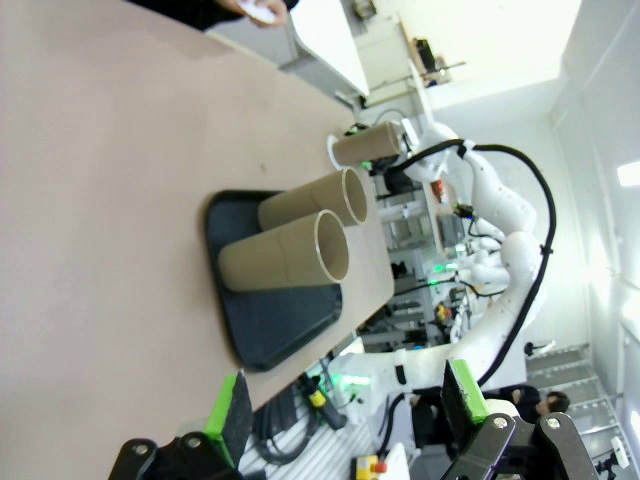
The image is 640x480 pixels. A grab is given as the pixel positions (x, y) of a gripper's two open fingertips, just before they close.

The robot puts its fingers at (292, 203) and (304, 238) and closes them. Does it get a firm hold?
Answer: Yes

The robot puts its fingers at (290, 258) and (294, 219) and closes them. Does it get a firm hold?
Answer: No

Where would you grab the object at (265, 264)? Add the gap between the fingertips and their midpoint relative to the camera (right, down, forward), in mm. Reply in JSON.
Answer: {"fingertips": [[292, 215], [313, 291]], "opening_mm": 90, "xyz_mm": [-20, 10, 415]}

